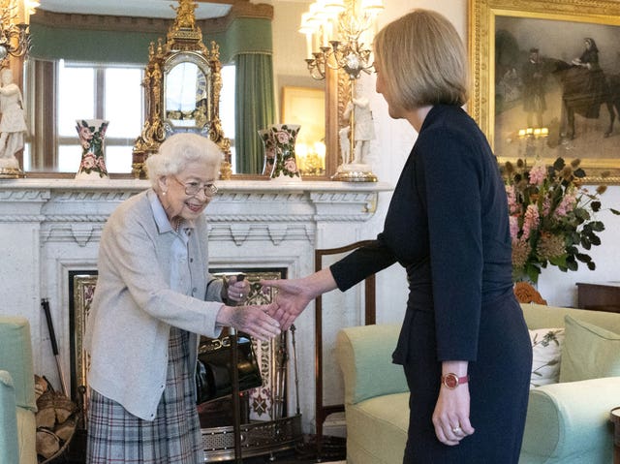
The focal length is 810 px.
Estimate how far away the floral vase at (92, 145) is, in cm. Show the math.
Edges: (92, 119), (92, 179)
Real span ≈ 30.4 cm
Span in pixels = 179 - 119 = 60 px
Distance from the camera = focal length * real span / span in pixels = 810 * 30.4 / 60 = 410.4 cm
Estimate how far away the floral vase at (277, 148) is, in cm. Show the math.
Edges: (280, 123), (280, 178)
Real span ≈ 29.4 cm
Span in pixels = 178 - 123 = 55 px
Distance from the camera = focal length * real span / span in pixels = 810 * 29.4 / 55 = 433.0 cm
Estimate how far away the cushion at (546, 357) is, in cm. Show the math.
Edges: (546, 328), (547, 384)
Real span ≈ 22.7 cm
Span in pixels = sqrt((547 - 546)^2 + (384 - 328)^2) = 56 px
Distance from the camera = focal length * real span / span in pixels = 810 * 22.7 / 56 = 328.3 cm
